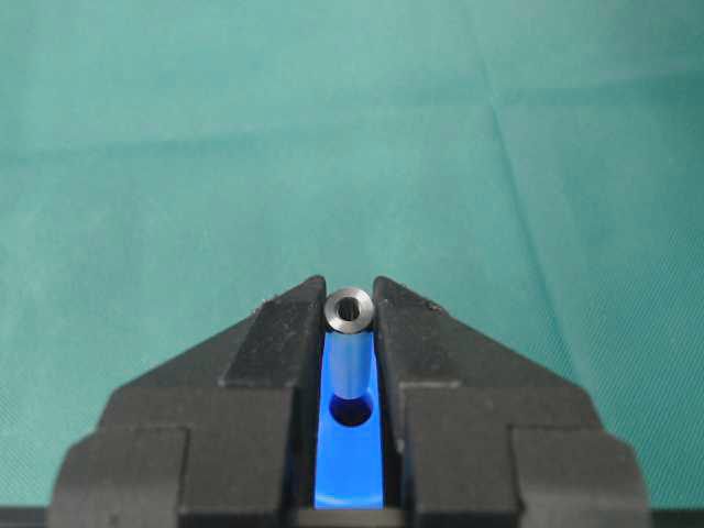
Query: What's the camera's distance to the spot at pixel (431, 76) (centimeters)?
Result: 33.8cm.
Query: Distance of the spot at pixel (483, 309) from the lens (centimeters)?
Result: Maybe 28.3cm.
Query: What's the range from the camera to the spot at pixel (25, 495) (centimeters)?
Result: Its depth is about 25.3cm.
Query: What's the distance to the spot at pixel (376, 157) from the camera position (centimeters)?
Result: Roughly 31.7cm from the viewpoint.
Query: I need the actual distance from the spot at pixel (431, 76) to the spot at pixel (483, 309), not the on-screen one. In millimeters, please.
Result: They're about 122mm apart.
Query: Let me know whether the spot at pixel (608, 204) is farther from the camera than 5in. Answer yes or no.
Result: yes
